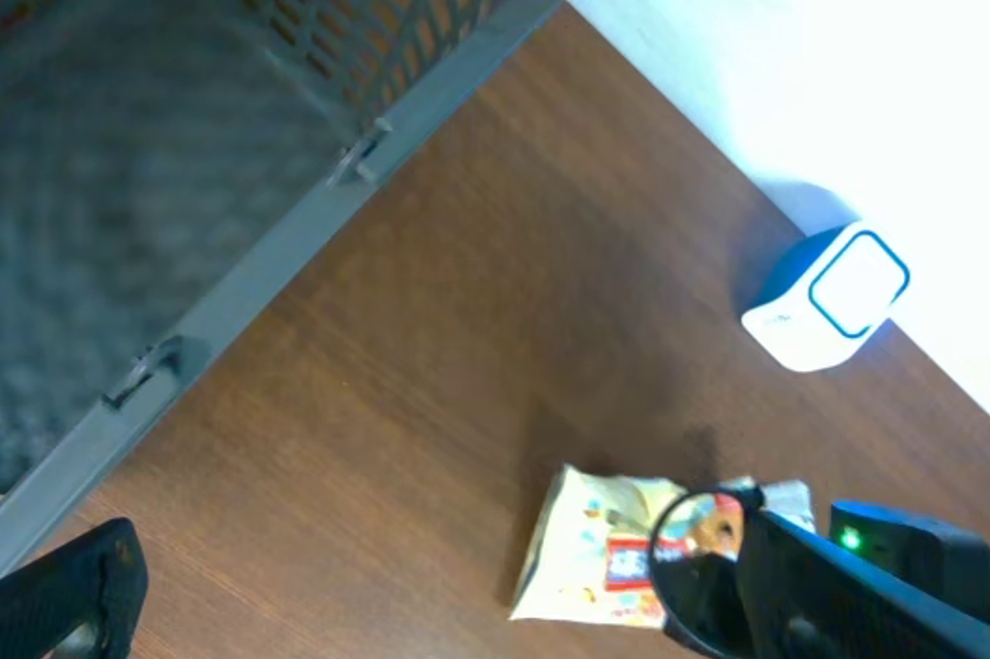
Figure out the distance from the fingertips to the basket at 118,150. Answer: 0.438m in a straight line.
